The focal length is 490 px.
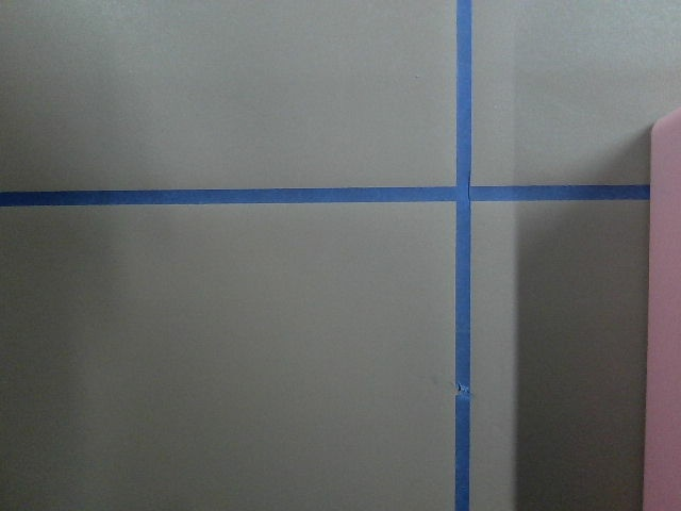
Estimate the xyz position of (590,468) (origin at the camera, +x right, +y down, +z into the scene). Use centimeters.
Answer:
(17.1, 14.4, 33.8)

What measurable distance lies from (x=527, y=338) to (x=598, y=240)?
8.1 centimetres

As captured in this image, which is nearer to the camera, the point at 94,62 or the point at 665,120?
the point at 665,120

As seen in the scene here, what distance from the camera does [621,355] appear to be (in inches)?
13.13

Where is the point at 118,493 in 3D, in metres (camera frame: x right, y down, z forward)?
(-0.161, 0.170, 0.357)

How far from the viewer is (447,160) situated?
0.334 meters

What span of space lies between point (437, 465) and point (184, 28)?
0.349 metres

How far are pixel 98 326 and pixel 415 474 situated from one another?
24.7cm

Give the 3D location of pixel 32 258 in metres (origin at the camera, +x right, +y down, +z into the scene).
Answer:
(-0.220, 0.000, 0.352)

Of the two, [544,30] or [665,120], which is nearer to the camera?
[665,120]

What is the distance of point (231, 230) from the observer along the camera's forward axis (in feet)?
1.130

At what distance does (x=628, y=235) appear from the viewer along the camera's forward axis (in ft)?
1.082

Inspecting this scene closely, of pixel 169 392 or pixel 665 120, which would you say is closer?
pixel 665 120

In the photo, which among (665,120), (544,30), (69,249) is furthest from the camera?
(69,249)

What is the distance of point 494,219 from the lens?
13.16 inches

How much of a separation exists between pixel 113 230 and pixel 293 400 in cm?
17.4

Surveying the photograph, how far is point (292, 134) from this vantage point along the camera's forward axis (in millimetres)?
339

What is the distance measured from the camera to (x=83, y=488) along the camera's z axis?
0.358m

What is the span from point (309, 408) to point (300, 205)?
5.57 inches

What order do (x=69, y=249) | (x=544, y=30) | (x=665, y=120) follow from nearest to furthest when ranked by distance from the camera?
(x=665, y=120) → (x=544, y=30) → (x=69, y=249)

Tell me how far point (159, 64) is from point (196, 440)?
0.264 metres

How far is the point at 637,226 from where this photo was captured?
0.329m

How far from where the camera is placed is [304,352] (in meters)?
0.346
